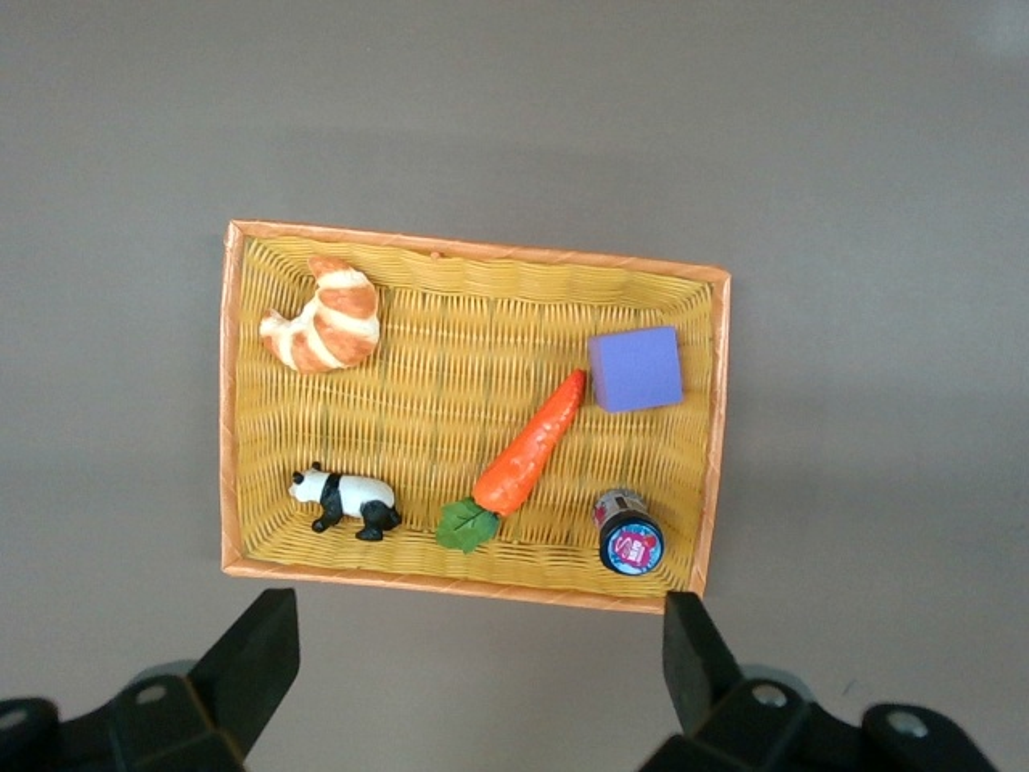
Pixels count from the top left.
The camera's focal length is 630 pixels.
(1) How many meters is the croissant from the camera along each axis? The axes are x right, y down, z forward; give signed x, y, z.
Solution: (-0.148, -0.047, 0.495)
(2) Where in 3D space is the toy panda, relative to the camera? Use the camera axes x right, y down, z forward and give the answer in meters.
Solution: (-0.138, 0.088, 0.525)
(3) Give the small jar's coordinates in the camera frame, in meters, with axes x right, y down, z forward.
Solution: (0.085, 0.108, 0.475)
